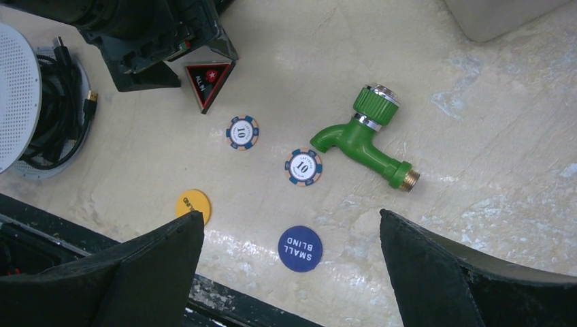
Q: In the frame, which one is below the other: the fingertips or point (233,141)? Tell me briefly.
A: In the frame, the fingertips are below point (233,141).
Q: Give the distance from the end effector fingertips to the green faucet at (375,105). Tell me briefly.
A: The distance separating the green faucet at (375,105) from the fingertips is 15.8 cm.
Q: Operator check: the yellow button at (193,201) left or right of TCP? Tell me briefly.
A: To center on the yellow button at (193,201), the arm must translate left.
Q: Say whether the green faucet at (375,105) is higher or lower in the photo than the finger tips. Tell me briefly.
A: In the photo, the green faucet at (375,105) appears higher than the finger tips.
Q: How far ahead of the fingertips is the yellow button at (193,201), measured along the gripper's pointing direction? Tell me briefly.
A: To be level with the yellow button at (193,201), the gripper must still advance 12.9 cm.
